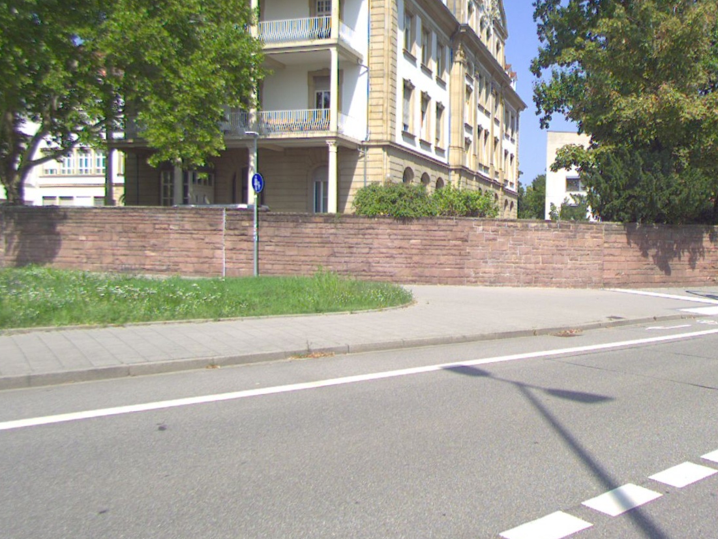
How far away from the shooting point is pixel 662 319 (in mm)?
13699

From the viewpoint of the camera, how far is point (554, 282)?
71.2ft

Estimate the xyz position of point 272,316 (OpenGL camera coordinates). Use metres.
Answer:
(-1.55, -0.83, -12.26)

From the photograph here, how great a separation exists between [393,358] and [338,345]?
0.99 metres

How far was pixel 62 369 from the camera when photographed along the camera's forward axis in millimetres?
7960

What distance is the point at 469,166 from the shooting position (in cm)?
4652

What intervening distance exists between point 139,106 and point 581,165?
54.4 feet

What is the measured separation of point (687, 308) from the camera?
15.9 metres

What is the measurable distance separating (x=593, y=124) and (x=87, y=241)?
18.9 m

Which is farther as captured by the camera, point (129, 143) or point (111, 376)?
point (129, 143)

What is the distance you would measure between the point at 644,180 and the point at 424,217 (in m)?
7.62

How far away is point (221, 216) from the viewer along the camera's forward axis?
22406 millimetres

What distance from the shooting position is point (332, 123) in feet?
103

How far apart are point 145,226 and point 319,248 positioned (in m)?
6.21

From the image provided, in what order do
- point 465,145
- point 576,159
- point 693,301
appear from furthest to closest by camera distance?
point 465,145, point 576,159, point 693,301

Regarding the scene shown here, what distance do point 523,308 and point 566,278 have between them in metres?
8.13

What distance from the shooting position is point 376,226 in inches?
843

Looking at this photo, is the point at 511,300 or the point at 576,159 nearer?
the point at 511,300

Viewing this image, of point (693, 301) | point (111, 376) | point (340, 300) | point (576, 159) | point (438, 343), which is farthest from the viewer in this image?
point (576, 159)

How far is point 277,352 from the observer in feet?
30.1

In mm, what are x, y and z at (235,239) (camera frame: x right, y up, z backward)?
(-4034, 981, -22269)

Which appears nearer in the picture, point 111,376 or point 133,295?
point 111,376

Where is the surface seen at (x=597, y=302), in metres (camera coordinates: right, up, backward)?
(6.12, -0.83, -16.02)
